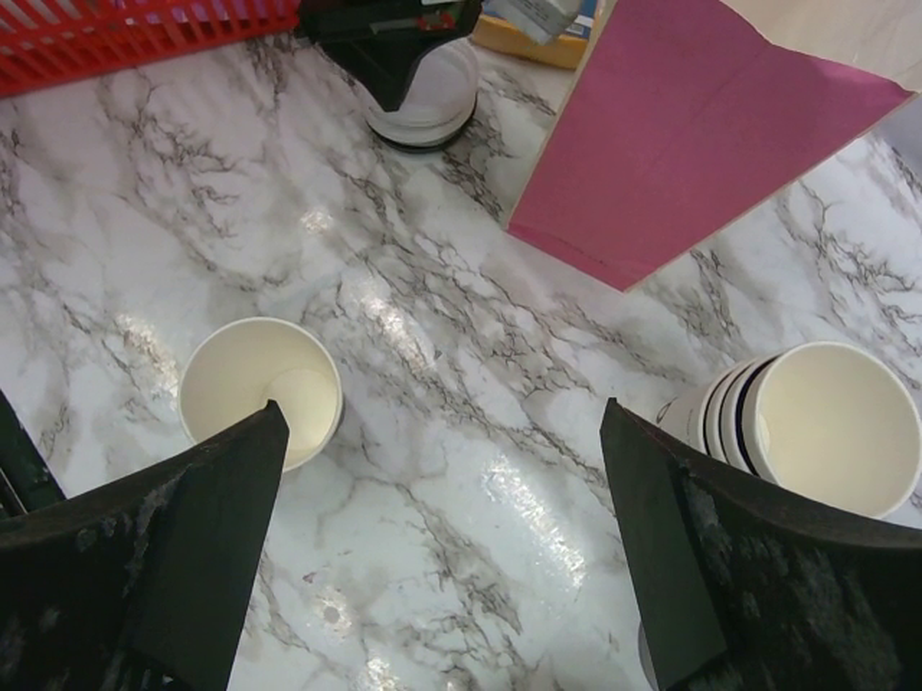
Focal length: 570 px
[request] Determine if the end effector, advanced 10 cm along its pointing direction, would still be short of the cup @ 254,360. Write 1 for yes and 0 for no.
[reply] 1
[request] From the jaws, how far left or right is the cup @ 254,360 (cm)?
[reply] left by 12.9
